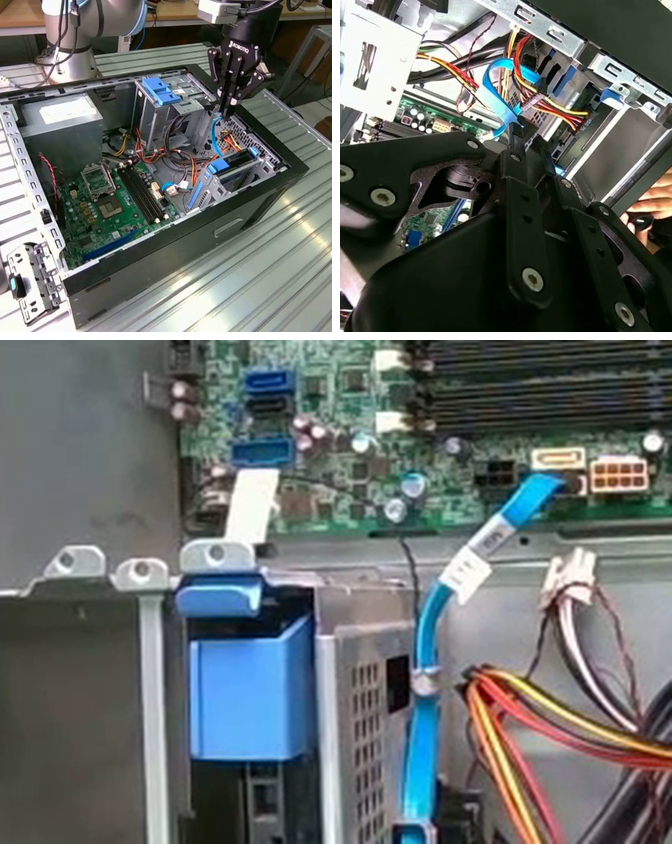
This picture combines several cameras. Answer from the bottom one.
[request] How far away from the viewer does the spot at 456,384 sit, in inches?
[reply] 14 in
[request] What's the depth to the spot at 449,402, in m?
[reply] 0.35 m
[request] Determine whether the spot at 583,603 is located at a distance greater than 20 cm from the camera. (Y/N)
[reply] Y
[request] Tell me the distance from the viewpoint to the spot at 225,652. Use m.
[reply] 0.23 m
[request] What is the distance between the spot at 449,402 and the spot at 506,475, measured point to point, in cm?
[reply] 3 cm
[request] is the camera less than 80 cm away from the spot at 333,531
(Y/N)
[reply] Y
